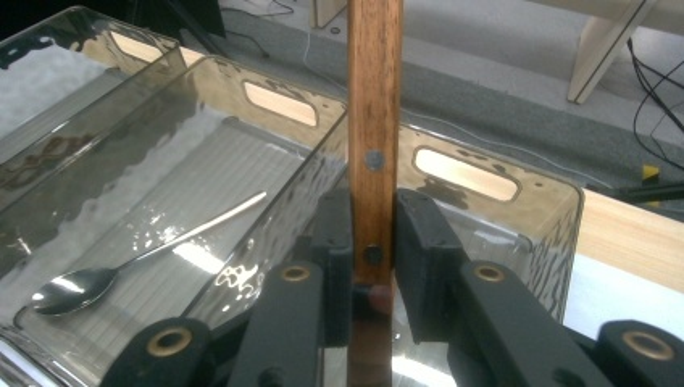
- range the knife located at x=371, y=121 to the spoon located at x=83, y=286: 28.1cm
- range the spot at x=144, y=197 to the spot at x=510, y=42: 166.4cm
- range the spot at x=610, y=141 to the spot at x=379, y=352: 148.6cm
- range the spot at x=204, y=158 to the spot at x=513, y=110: 126.4cm
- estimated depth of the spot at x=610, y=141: 122.3cm
